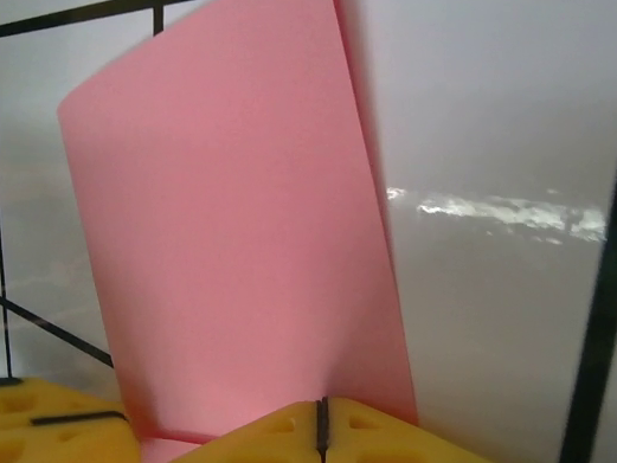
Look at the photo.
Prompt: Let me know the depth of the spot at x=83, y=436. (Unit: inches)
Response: 4.3 in.

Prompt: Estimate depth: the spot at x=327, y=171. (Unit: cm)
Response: 8.8 cm.

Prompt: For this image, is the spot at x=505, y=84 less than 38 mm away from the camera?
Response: Nope.

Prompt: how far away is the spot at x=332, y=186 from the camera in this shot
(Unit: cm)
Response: 8.8 cm.

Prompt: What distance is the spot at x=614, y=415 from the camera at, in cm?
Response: 6.4 cm.

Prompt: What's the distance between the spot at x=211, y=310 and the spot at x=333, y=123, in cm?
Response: 5.4 cm.

